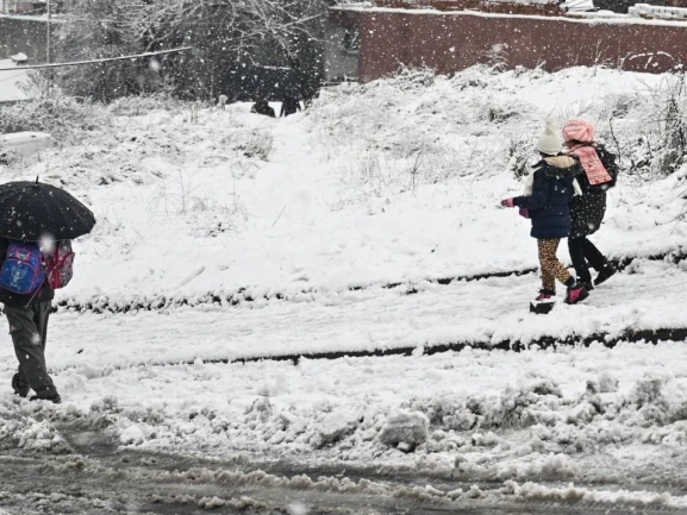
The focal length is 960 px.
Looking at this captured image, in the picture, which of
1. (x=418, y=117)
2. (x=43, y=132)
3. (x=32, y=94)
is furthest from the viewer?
(x=32, y=94)

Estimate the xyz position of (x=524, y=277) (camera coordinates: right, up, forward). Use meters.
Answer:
(1.74, -0.19, 9.26)

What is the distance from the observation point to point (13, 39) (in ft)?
193

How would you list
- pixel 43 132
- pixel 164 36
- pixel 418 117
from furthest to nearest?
pixel 164 36, pixel 43 132, pixel 418 117

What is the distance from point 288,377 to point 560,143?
2.92 m

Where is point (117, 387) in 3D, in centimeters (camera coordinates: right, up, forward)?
(-183, -105, 780)

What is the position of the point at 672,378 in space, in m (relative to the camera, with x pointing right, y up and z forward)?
(1.91, -0.71, 5.61)

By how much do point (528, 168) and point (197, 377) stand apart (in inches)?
244

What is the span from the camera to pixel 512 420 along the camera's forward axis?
18.1 ft

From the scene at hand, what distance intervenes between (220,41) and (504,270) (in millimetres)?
22015

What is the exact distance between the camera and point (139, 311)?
10.6m

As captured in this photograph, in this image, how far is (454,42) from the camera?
27.9 meters

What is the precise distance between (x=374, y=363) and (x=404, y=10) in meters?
22.9

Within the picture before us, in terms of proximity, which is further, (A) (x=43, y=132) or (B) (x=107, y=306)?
(A) (x=43, y=132)

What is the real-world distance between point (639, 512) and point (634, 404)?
129 cm

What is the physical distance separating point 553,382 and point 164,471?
2.38 meters

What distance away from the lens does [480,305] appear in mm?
8638

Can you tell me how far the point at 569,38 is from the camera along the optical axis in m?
26.6

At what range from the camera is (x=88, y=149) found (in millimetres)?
17259

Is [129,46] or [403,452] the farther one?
[129,46]

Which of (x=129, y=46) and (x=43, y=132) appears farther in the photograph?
(x=129, y=46)

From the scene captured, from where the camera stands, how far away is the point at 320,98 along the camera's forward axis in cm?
2361

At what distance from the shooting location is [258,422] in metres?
6.08
